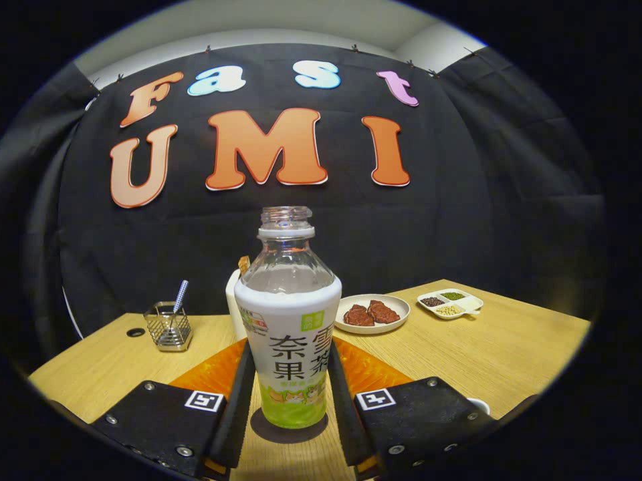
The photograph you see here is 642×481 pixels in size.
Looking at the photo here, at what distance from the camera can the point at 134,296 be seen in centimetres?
48.9

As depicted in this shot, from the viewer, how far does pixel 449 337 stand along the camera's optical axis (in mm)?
308

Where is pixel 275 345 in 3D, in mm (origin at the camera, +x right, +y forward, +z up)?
(-22, 98, -61)

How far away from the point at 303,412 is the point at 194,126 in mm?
798

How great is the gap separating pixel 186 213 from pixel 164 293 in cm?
29.0

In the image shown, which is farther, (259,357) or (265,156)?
(265,156)

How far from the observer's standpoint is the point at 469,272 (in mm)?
839

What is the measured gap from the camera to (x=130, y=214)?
48.1cm

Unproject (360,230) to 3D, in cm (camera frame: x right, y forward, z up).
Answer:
(12.3, 66.8, 3.7)

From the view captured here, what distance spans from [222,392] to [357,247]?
2.034 ft

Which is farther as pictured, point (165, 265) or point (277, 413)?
point (165, 265)

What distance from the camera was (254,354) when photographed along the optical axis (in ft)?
0.354

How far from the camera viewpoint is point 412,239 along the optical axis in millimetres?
729

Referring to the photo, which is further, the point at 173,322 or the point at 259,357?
the point at 173,322

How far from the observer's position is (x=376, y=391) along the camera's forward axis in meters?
0.070

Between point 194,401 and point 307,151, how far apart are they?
676 mm

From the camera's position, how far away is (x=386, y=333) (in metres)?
0.357

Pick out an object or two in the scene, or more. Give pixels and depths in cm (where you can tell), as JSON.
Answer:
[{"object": "round plate", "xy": [372, 312], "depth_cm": 43.4}, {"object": "white cup", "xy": [232, 302]}, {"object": "bottle", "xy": [289, 335], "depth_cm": 9.6}, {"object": "wooden bench", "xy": [493, 355]}, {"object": "wire-mesh holder", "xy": [169, 327]}, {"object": "dark round coaster", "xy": [289, 434]}]
